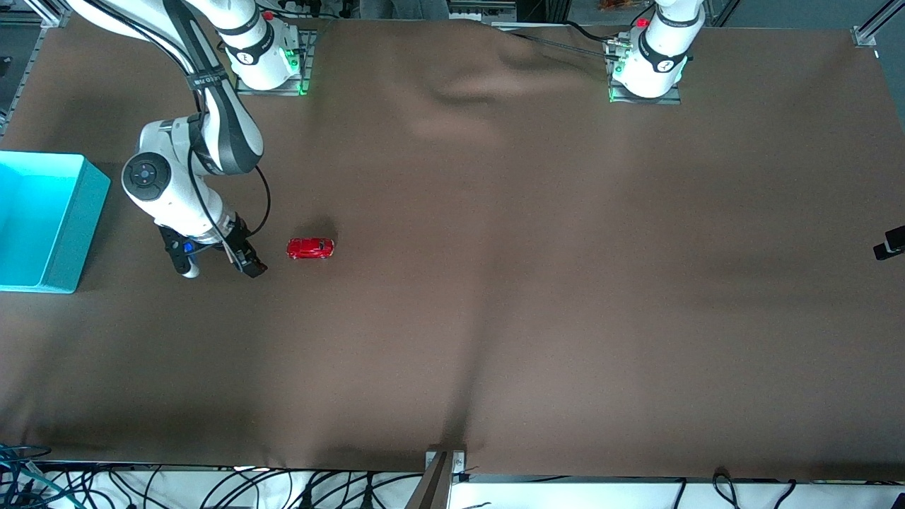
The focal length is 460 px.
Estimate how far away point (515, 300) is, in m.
1.069
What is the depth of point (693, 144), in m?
1.197
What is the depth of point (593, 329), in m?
1.045
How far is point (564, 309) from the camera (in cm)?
106.2
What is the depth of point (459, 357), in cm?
102.8
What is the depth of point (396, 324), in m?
1.050
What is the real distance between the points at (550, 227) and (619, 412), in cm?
44.5
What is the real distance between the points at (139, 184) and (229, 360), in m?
0.510
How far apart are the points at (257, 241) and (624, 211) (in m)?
0.903
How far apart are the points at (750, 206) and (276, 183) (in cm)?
118.4
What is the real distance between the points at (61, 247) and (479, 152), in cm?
99.6
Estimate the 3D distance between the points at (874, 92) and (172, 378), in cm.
192.6
